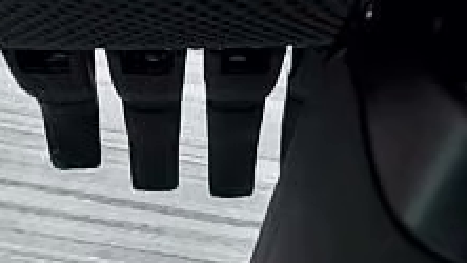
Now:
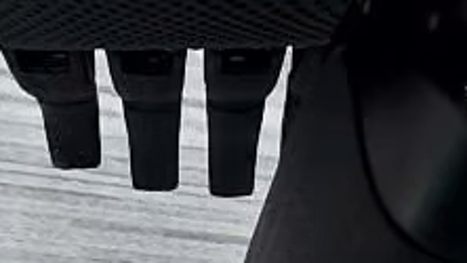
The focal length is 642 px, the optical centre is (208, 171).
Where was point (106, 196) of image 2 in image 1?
out of view
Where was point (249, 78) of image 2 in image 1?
on the gripper
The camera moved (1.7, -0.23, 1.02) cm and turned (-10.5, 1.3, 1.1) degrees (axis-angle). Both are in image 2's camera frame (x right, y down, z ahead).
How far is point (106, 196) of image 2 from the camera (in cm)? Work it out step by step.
Same point in image 1: out of view, so can't triangulate
Estimated depth ≈ 59.1 cm
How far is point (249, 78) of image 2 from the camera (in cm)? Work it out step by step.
Same point in image 1: it moves with the camera, so can't triangulate
Estimated depth ≈ 13.6 cm
